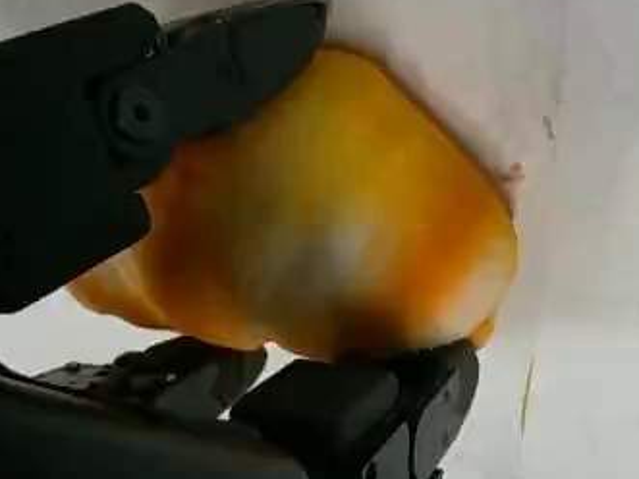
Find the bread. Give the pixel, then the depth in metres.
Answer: 325,236, 0.12 m
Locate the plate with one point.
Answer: Plate not visible.
